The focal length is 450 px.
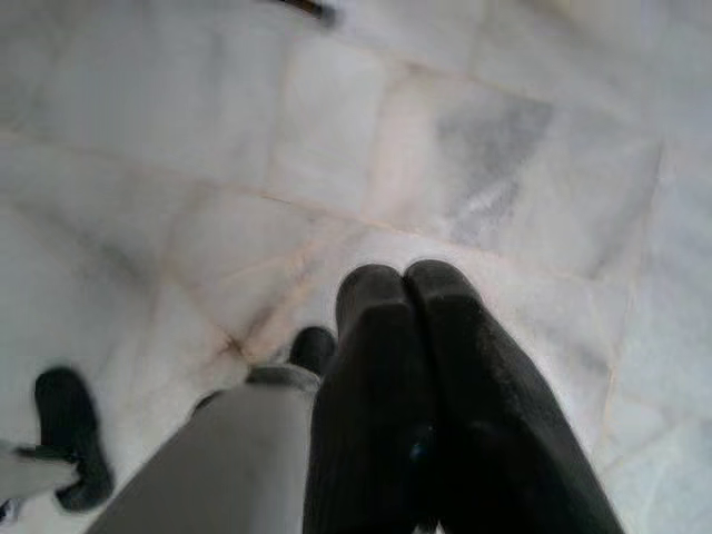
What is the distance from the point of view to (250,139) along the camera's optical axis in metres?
0.639

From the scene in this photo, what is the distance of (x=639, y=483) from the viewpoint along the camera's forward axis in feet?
2.152

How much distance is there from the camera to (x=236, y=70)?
0.641 meters

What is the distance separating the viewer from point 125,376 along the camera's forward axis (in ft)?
2.057

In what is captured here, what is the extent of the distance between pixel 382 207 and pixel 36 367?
530 millimetres

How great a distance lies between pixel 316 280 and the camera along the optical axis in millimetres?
640

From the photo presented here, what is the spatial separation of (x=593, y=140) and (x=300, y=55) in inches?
17.68

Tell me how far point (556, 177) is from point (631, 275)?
18.3 centimetres

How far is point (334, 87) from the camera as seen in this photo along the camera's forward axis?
646 mm

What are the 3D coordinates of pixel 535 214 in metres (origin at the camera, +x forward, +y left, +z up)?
(0.663, -0.265, 0.070)

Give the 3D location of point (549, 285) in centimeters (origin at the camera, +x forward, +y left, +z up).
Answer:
(66.1, -28.4, -3.5)

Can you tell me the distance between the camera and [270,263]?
639 millimetres

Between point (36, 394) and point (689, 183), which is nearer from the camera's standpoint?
point (36, 394)

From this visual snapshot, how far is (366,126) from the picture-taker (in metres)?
0.648

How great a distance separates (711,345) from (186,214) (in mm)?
791

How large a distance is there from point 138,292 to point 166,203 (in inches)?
5.14

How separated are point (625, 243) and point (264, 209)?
0.534 metres

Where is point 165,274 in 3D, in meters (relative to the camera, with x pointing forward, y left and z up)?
(0.631, 0.267, -0.018)

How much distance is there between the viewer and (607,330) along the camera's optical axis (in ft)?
2.177
